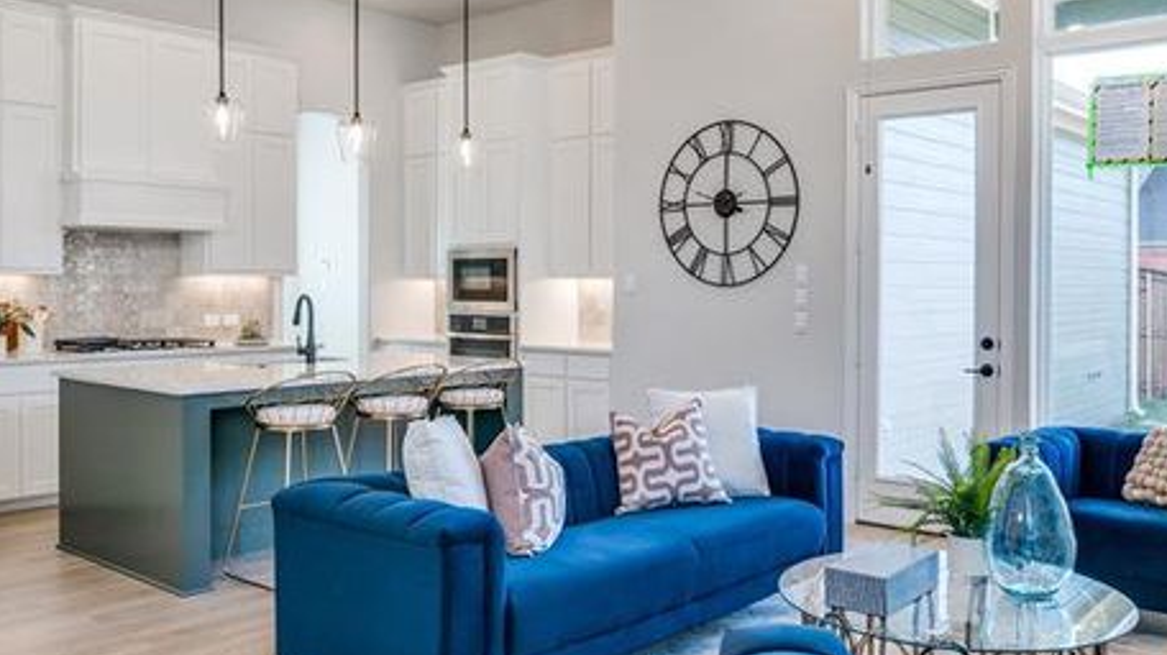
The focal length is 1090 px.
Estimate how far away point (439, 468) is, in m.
3.40
